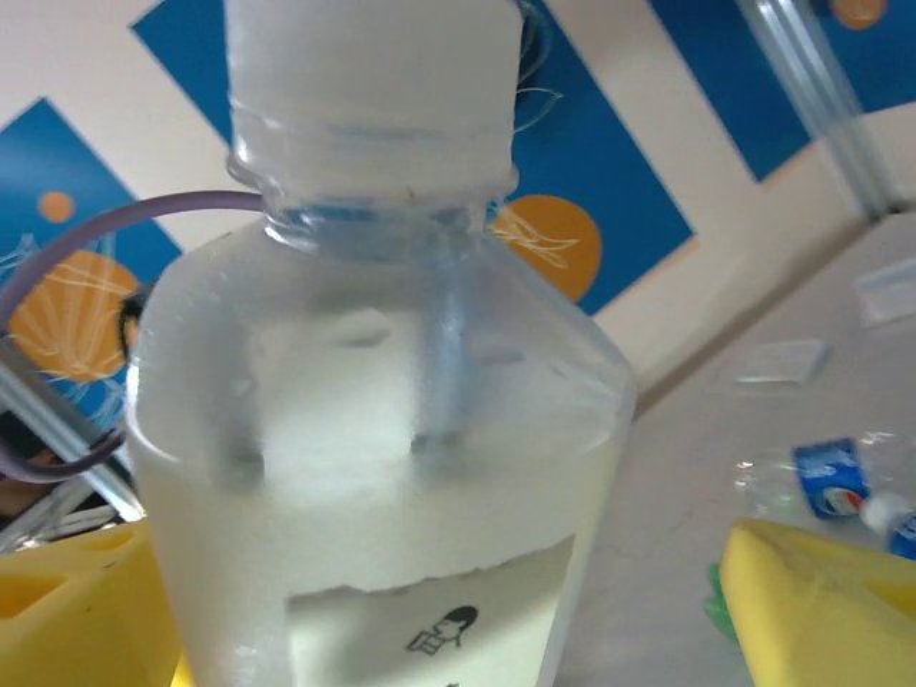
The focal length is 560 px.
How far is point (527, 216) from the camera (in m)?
0.722
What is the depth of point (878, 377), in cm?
52.5
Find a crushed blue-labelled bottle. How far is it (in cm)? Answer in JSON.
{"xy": [825, 480], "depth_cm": 41.2}
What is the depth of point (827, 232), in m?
0.787
